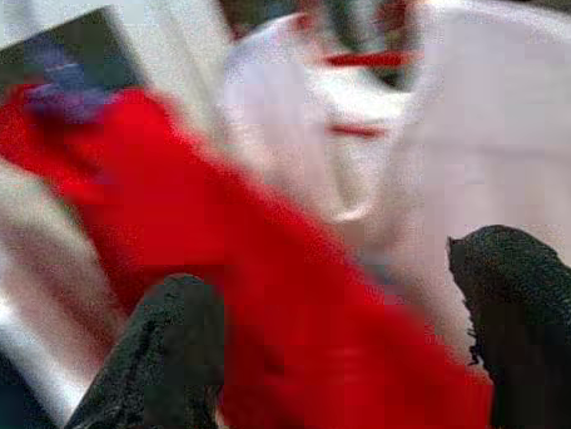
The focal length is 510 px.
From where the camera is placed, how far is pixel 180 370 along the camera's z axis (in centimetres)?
7.4

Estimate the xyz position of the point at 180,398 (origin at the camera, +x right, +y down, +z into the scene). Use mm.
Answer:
(-15, 26, 70)

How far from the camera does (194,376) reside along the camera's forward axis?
7.7cm

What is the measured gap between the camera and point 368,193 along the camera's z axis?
31.5 centimetres

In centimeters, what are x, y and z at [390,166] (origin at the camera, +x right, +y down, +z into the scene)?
(6.1, -2.8, 29.4)

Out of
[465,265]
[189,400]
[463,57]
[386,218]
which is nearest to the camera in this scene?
[189,400]

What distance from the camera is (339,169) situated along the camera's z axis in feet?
1.066

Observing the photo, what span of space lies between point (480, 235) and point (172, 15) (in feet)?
2.002

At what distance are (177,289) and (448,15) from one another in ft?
0.624

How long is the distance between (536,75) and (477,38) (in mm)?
30

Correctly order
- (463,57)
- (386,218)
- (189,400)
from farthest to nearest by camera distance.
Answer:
(386,218) → (463,57) → (189,400)

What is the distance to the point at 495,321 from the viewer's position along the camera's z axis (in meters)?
0.083

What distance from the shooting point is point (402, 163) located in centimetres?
29.1

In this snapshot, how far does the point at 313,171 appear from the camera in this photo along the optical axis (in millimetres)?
339

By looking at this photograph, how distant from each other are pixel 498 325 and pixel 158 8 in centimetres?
63.0

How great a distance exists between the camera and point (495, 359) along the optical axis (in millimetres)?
84

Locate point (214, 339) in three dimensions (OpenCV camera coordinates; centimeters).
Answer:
(-1.2, 2.2, 9.0)

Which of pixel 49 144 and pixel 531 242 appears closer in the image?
pixel 531 242

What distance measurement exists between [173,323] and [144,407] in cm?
1.7

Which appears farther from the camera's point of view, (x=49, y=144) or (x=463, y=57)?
(x=49, y=144)

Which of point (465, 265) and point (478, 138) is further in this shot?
point (478, 138)

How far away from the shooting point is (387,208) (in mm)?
312
